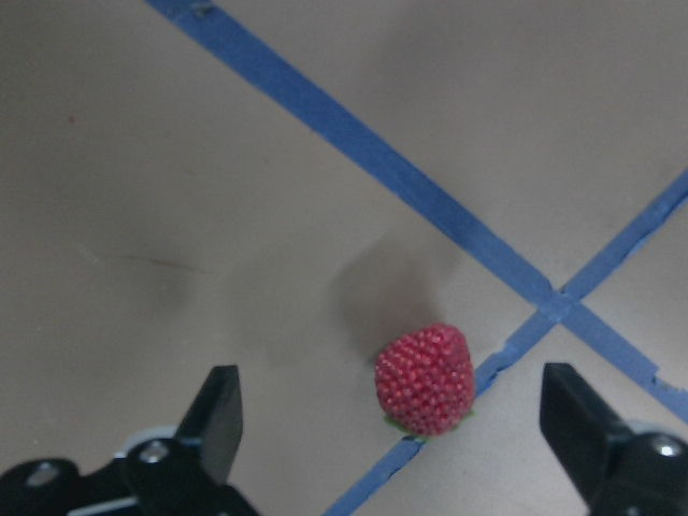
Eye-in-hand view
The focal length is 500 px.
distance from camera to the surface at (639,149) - 5.9 inches
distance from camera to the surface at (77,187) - 5.3 inches
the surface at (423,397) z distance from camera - 5.7 inches
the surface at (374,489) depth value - 7.7 inches
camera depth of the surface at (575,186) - 6.0 inches
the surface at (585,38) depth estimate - 5.3 inches
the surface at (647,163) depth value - 5.9 inches
